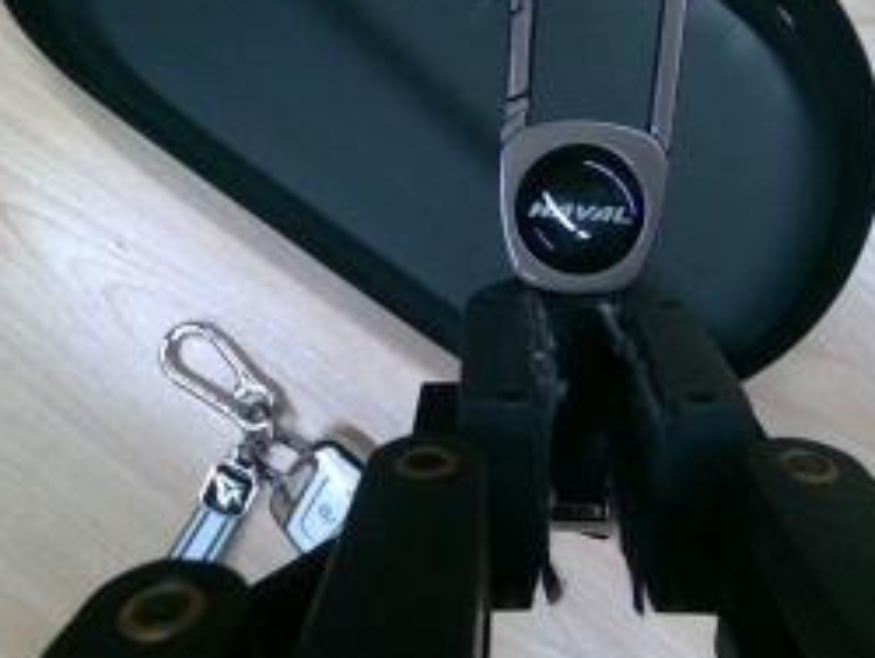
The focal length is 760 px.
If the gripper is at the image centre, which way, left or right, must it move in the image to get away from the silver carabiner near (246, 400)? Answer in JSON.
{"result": "right"}
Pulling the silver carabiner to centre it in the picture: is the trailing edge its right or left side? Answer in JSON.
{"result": "left"}
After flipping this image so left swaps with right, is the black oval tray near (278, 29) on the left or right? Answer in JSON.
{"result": "right"}
